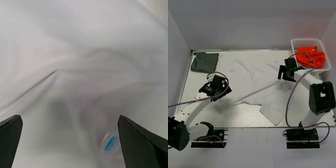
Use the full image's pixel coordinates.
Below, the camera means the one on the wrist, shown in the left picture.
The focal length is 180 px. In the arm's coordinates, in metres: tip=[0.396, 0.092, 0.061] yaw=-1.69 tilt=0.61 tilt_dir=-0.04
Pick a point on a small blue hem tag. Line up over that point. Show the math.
Small blue hem tag: at (110, 143)
Going straight down, the gripper lands at: (74, 103)
Error right in the image ≈ 0.041 m
Error up in the image ≈ -0.048 m
Image right, in the arm's axes = (cos(yaw), sin(yaw)) = (cos(-1.69), sin(-1.69)) = (-0.119, -0.993)
Image up, in the arm's axes = (-sin(yaw), cos(yaw)) = (0.993, -0.119)
Move = error right × image right + error up × image up = 0.041 × (-0.119, -0.993) + (-0.048) × (0.993, -0.119) = (-0.053, -0.035) m
Target = tip + move = (0.396, 0.092) + (-0.053, -0.035) = (0.343, 0.057) m
Length of the move = √((-0.053)² + (-0.035)²) = 0.064 m
Lined up to begin with (within 0.02 m)? 0.064 ≥ 0.02, so no
